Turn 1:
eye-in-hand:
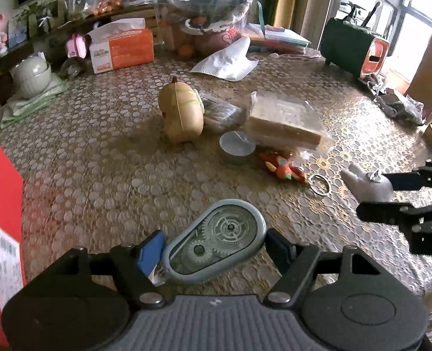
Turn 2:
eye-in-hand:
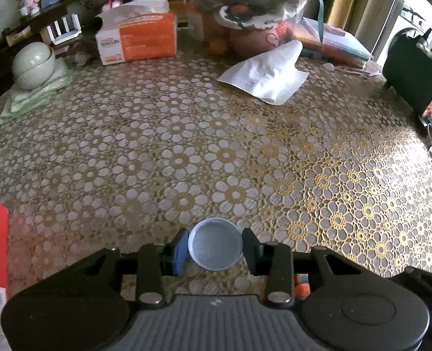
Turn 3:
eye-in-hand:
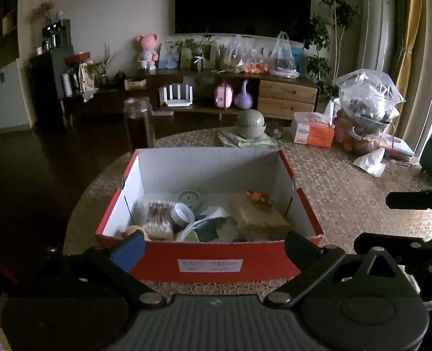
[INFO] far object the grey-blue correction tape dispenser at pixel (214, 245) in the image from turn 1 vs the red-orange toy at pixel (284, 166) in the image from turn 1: The red-orange toy.
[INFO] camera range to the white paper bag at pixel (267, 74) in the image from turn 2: 279 mm.
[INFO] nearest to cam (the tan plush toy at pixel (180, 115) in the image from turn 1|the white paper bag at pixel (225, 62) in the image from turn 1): The tan plush toy.
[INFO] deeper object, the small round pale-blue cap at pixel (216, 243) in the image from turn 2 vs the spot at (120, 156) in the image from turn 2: The spot at (120, 156) in the image from turn 2.
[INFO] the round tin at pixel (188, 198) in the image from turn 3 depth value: 419 mm.
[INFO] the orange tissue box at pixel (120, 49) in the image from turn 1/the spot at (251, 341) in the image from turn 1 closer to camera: The spot at (251, 341) in the image from turn 1.
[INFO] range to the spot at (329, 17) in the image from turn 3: 1329 mm.
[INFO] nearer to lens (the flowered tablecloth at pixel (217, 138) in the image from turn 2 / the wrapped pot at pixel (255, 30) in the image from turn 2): The flowered tablecloth.
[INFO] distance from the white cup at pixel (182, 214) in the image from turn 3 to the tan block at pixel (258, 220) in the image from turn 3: 121 mm.
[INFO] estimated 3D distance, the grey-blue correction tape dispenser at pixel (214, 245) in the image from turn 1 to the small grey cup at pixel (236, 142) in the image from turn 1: 130 mm.
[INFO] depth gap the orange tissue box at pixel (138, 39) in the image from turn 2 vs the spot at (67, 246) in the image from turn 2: 116 mm.
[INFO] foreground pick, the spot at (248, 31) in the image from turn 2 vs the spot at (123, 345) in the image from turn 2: The spot at (123, 345) in the image from turn 2.
